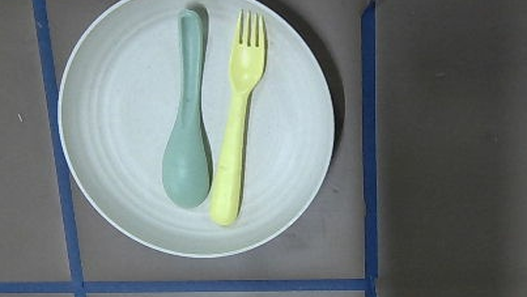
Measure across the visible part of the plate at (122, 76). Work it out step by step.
True size ≈ 20.0 cm
Edge pixels: (59, 121), (332, 121)
Size in pixels = 332 − 59 = 273 px
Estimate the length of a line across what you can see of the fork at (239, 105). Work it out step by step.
True size ≈ 15.8 cm
Edge pixels: (219, 223), (255, 14)
Size in pixels = √((255 − 219)² + (223 − 14)²) = 212 px
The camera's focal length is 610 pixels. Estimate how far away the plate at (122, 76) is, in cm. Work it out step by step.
Distance from the camera = focal length × true size ÷ size in pixels = 610 × 20.0 ÷ 273 = 44.7 cm
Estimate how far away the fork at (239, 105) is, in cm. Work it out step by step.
Distance from the camera = focal length × true size ÷ size in pixels = 610 × 15.8 ÷ 212 = 45.5 cm
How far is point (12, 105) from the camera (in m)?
0.468
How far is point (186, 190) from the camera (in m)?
0.460
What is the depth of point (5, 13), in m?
0.451
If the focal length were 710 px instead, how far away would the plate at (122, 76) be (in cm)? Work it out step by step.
Distance from the camera = focal length × true size ÷ size in pixels = 710 × 20.0 ÷ 273 = 52.0 cm
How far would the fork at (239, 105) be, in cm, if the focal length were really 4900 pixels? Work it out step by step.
Distance from the camera = focal length × true size ÷ size in pixels = 4900 × 15.8 ÷ 212 = 365.2 cm
